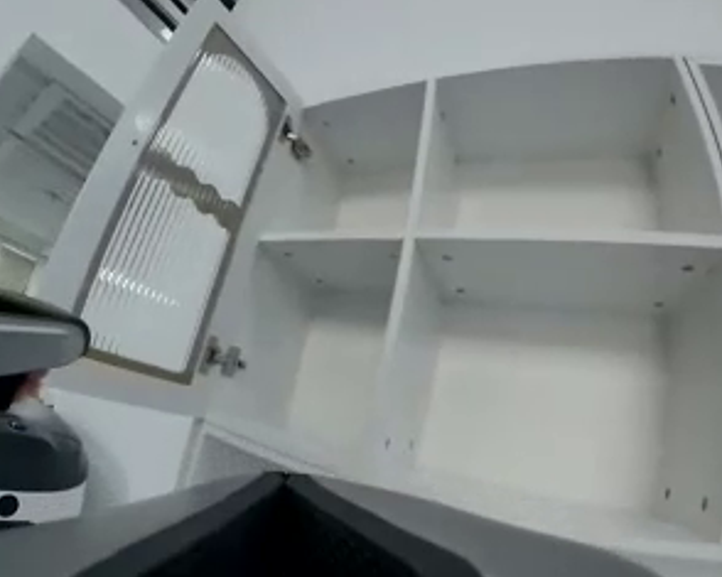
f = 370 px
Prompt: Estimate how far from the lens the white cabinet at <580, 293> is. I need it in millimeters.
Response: Approximately 545 millimeters

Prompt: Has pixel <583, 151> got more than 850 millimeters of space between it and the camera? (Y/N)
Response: N

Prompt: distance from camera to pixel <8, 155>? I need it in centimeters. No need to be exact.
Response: Approximately 190 centimeters

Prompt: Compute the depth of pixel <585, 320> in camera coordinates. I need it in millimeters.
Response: Approximately 591 millimeters

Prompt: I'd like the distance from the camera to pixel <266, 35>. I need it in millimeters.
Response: Approximately 1469 millimeters

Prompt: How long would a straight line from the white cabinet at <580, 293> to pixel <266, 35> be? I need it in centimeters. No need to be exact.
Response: Approximately 165 centimeters

